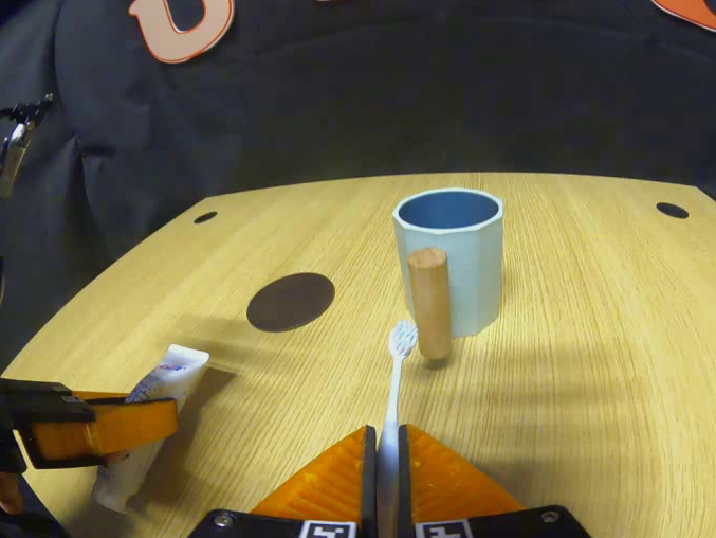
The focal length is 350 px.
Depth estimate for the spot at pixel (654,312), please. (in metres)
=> 0.214 m
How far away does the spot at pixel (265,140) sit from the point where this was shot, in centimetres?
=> 59.6 cm
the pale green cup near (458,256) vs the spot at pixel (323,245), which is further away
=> the spot at pixel (323,245)
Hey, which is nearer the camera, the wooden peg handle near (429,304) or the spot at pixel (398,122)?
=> the wooden peg handle near (429,304)
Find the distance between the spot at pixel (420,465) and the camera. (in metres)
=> 0.100 m
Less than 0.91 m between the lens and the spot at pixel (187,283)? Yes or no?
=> yes
